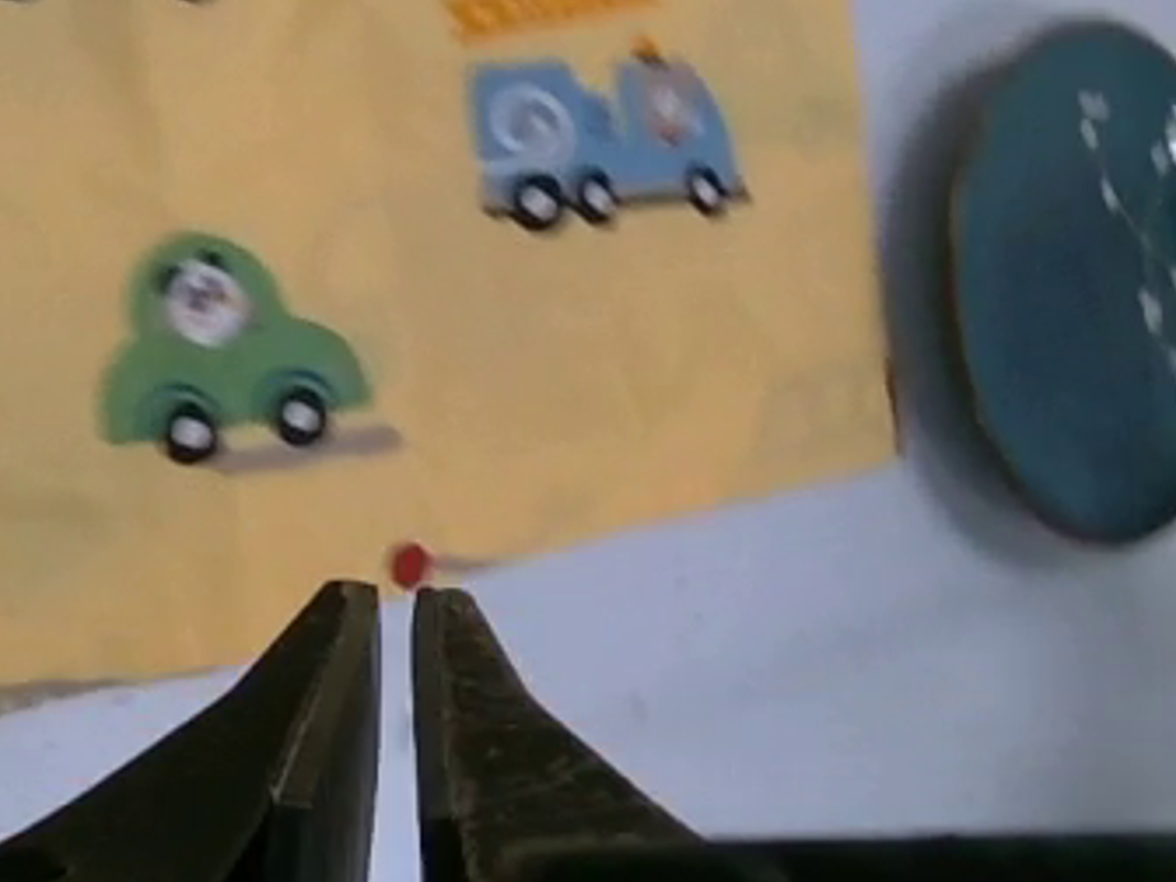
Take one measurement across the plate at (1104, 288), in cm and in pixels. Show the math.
Physical span ≈ 21.5 cm
Opposite edges: (1099, 22), (1099, 544)
Apparent span = 544 − 22 = 522 px
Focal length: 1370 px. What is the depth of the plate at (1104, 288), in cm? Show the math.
Depth = focal length × physical span ÷ apparent span = 1370 × 21.5 ÷ 522 = 56.4 cm
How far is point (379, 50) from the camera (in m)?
0.396
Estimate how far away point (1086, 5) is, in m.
0.595
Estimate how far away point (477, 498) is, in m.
0.416
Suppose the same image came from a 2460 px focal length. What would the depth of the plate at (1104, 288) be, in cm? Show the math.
Depth = focal length × physical span ÷ apparent span = 2460 × 21.5 ÷ 522 = 101.3 cm
